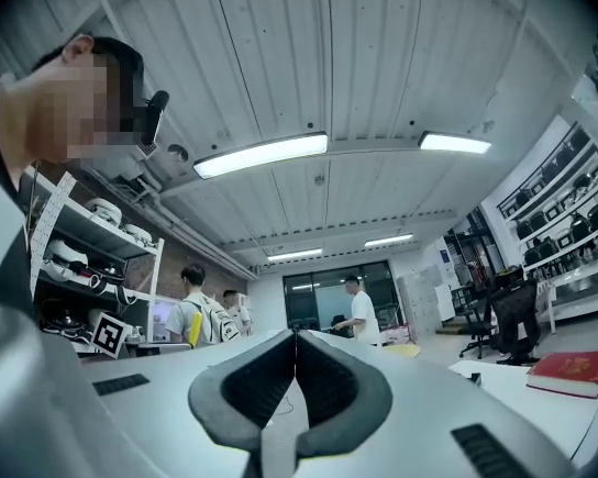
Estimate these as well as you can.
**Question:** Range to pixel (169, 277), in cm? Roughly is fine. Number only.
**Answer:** 211

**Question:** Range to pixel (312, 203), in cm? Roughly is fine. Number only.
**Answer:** 275

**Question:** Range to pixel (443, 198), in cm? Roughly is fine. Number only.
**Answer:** 286

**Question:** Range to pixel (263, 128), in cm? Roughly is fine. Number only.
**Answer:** 150

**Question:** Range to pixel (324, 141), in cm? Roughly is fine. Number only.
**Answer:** 132

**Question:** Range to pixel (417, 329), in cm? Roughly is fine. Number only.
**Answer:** 357

